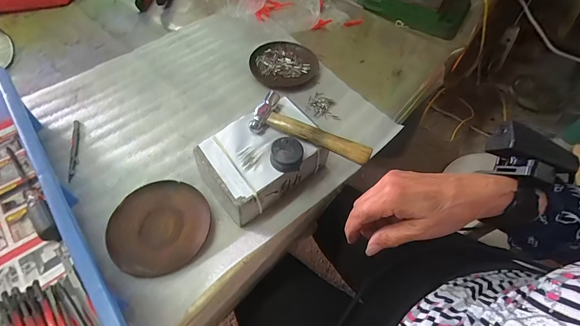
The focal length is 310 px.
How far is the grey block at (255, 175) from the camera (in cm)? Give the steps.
Opposite edges: (212, 193), (312, 120)
Real size parallel to the image plane ≈ 15.9 cm
Apparent size = √((312 - 212)² + (193 - 120)²) = 124 px
Depth = focal length × real size / apparent size = 310 × 15.9 / 124 = 39.8 cm
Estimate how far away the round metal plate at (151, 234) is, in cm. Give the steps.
Opposite edges: (106, 228), (210, 228)
Real size parallel to the image plane ≈ 12.4 cm
Apparent size = 210 - 106 = 104 px
Depth = focal length × real size / apparent size = 310 × 12.4 / 104 = 37.0 cm
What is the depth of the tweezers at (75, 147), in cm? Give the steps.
Opposite edges: (75, 119), (69, 182)
Real size parallel to the image plane ≈ 8.8 cm
Apparent size = √((75 - 69)² + (182 - 119)²) = 63 px
Depth = focal length × real size / apparent size = 310 × 8.8 / 63 = 43.3 cm
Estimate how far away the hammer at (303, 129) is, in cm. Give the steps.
Opposite edges: (260, 104), (363, 164)
Real size parallel to the image plane ≈ 14.7 cm
Apparent size = √((363 - 260)² + (164 - 104)²) = 119 px
Depth = focal length × real size / apparent size = 310 × 14.7 / 119 = 38.3 cm
